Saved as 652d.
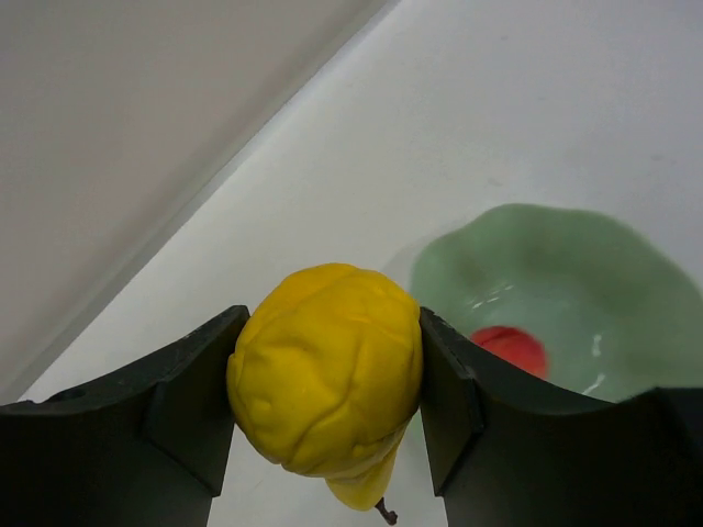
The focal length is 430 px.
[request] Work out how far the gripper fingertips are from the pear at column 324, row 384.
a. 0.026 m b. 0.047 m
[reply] b
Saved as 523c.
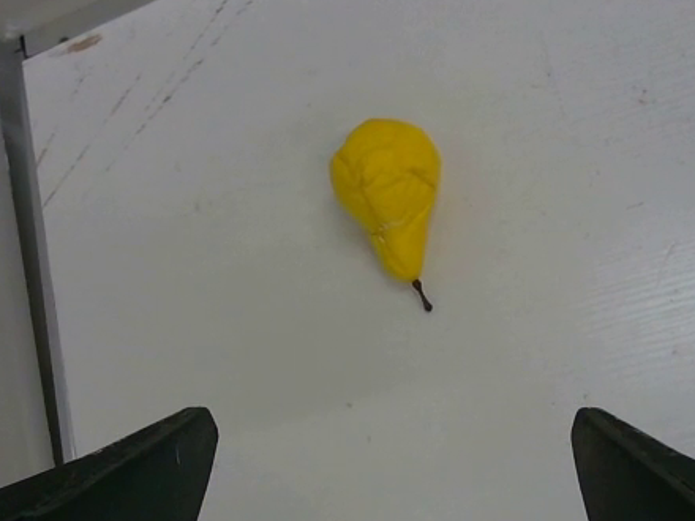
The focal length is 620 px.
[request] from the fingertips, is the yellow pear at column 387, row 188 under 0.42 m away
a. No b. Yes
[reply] b
